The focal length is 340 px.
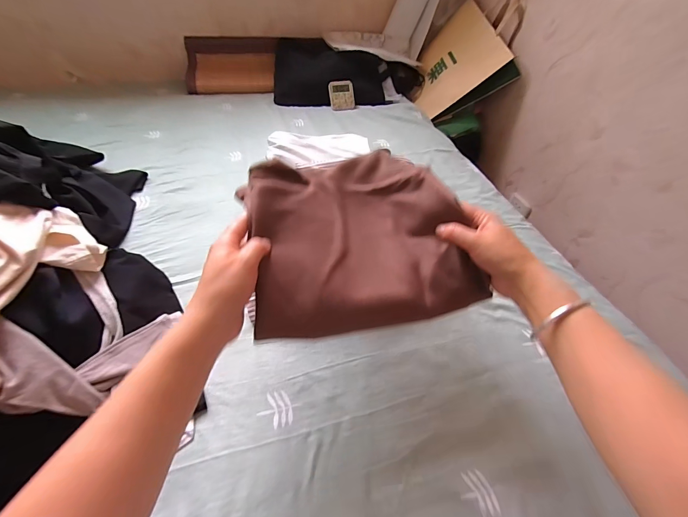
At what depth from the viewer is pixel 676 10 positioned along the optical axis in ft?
2.11

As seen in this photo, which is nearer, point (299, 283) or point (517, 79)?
point (299, 283)

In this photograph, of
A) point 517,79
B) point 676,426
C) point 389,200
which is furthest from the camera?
point 517,79

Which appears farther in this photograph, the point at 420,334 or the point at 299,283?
the point at 420,334

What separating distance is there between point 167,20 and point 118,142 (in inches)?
24.40

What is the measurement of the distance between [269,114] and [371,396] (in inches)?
33.47

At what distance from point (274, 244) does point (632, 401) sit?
1.077ft

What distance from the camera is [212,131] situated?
919 mm

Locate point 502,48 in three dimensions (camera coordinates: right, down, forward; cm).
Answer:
(45.9, -60.9, 98.1)

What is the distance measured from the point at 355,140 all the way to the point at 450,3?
75.1cm

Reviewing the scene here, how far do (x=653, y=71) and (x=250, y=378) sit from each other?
3.171 feet

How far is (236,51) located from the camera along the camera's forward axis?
1156 mm

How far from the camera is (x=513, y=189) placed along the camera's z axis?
1.07 meters

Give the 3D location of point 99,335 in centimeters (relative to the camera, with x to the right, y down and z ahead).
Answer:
(-29.4, 9.3, 40.6)

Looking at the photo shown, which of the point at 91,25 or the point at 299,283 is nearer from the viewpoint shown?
the point at 299,283

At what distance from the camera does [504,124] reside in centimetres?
106.9

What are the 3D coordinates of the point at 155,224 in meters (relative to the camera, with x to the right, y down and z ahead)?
(-0.356, -0.065, 0.641)

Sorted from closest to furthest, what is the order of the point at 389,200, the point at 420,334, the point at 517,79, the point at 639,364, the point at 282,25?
the point at 639,364 < the point at 389,200 < the point at 420,334 < the point at 517,79 < the point at 282,25

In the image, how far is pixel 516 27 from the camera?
0.97 m

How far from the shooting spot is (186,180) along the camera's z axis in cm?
74.7

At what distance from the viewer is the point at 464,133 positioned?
1.14 meters

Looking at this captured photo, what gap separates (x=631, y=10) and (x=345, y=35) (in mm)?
799

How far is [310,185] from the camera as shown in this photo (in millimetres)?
426
